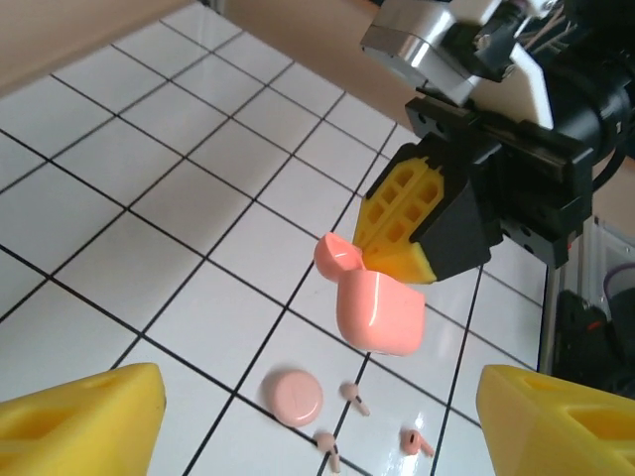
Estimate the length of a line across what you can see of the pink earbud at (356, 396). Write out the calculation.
True size ≈ 3.3 cm
Opposite edges: (343, 384), (369, 409)
Size in the image = √((369 − 343)² + (409 − 384)²) = 36 px
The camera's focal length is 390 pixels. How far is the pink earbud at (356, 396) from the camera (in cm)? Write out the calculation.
Distance = focal length × true size ÷ size in the image = 390 × 3.3 ÷ 36 = 35.8 cm
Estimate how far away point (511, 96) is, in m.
0.17
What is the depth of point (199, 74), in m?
0.56
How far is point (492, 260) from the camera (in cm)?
54.8
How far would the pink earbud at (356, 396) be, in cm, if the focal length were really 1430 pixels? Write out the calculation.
Distance = focal length × true size ÷ size in the image = 1430 × 3.3 ÷ 36 = 131.1 cm
